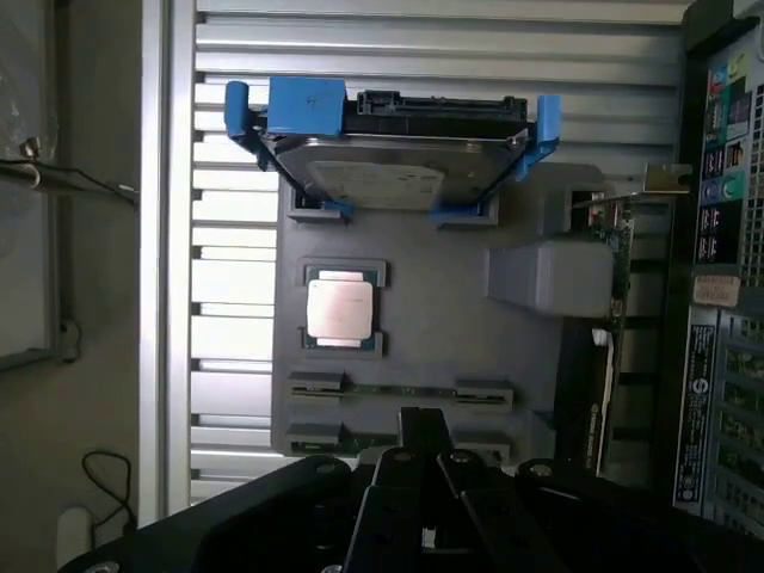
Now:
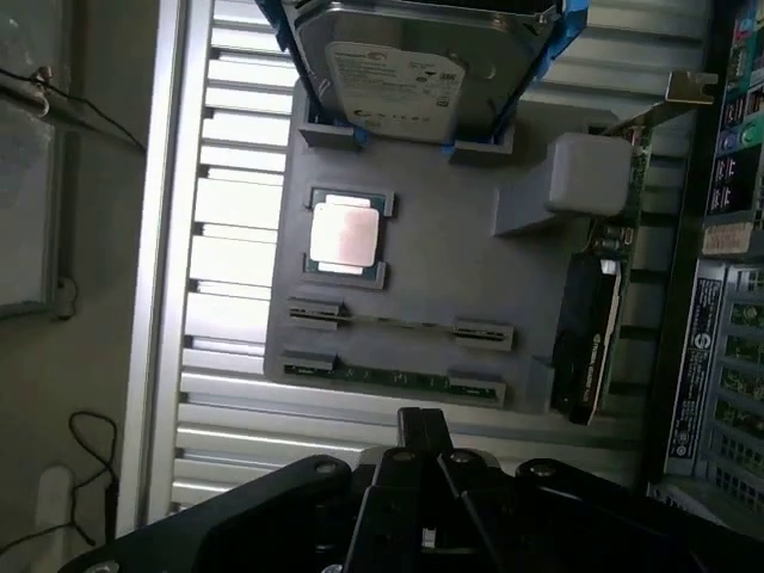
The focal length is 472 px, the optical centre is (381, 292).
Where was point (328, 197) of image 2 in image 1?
[321, 273]
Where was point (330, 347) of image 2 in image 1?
[334, 417]
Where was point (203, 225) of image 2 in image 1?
[200, 304]
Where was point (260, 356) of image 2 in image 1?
[267, 428]
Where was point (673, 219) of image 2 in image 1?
[663, 265]
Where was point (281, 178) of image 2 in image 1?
[273, 253]
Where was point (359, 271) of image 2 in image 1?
[358, 344]
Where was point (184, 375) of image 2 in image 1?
[193, 452]
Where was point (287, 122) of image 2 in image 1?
[275, 196]
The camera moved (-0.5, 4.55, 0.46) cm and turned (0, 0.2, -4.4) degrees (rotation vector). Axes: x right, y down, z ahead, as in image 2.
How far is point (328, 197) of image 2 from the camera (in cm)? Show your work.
Match in image 1: (321, 273)
Lens distortion: small
Corrected for the turn = (321, 273) rotated by (0, -0.2, 4.4) degrees = (321, 268)
Disparity in y = 268 - 197 = 71 px
Pixels from centre = 268 - 292 = -24 px
Depth = (focal length * move down - pixels from centre * move ahead) / disparity = (472 * 4.55 - (-24) * 0.46) / 71 = (2147.6 - (-11.04)) / 71 = 2158.64 / 71 = 30.4 cm
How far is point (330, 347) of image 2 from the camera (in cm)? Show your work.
Match in image 1: (334, 417)
Lens distortion: small
Corrected for the turn = (334, 417) rotated by (0, -0.2, 4.4) degrees = (323, 413)
Disparity in y = 413 - 347 = 66 px
Pixels from centre = 413 - 292 = 121 px
Depth = (focal length * move down - pixels from centre * move ahead) / disparity = (472 * 4.55 - 121 * 0.46) / 66 = (2147.6 - 55.66) / 66 = 2091.94 / 66 = 31.7 cm
